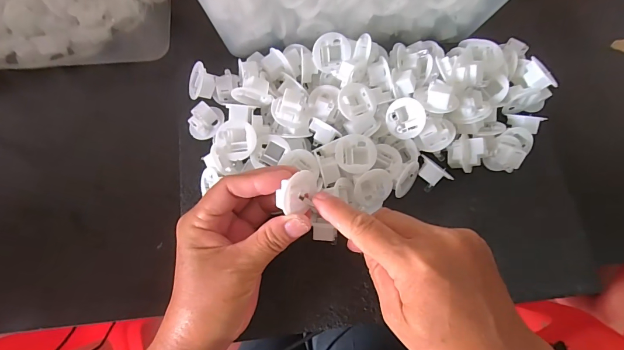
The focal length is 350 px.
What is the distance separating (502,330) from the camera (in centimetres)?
18.9

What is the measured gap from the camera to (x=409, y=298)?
0.189 metres

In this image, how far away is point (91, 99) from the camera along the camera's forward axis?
1.052 feet

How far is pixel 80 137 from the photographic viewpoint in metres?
0.309

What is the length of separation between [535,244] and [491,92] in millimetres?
136

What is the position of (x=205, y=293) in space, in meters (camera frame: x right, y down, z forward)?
(-0.066, 0.074, 0.217)

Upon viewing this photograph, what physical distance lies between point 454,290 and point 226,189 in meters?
0.150

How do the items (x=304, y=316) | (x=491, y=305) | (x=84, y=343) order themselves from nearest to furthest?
(x=491, y=305) < (x=304, y=316) < (x=84, y=343)

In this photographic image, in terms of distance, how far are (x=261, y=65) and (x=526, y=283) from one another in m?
0.291

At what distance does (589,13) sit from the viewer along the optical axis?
394mm

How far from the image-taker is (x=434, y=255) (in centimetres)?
18.7

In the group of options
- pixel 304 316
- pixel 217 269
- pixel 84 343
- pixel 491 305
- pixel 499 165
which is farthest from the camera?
pixel 84 343

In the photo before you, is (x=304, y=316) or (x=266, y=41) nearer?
(x=304, y=316)

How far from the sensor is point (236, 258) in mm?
222

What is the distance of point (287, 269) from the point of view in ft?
0.908

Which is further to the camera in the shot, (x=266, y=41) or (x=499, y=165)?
(x=266, y=41)

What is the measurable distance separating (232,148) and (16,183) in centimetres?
17.6

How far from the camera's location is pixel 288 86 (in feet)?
0.991

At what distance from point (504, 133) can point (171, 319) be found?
298 mm

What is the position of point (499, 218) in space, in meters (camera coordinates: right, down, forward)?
(0.160, 0.037, 0.297)

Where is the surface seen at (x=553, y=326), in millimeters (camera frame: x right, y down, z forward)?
(415, 261, 598)

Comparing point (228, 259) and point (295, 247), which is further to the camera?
point (295, 247)

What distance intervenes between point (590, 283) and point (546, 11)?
30.0 centimetres
